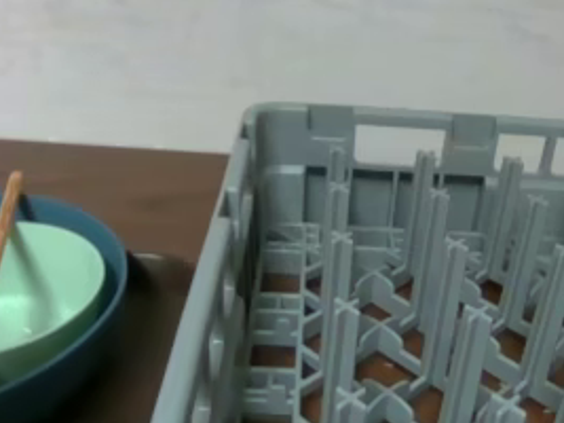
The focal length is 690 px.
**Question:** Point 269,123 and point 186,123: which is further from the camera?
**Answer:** point 186,123

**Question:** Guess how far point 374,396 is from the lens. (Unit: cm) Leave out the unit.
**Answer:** 32.0

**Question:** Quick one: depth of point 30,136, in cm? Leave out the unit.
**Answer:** 63.4

